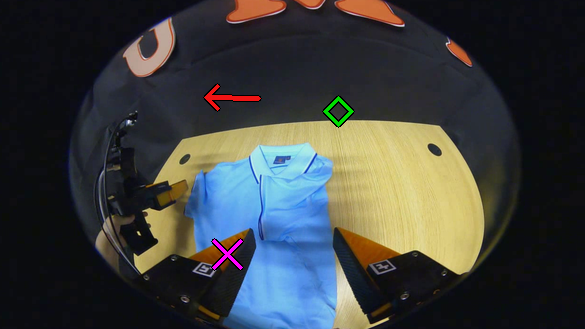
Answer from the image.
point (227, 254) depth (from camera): 0.090 meters
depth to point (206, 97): 0.359 meters
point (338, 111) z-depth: 0.422 meters
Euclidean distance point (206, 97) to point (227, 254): 0.458 meters
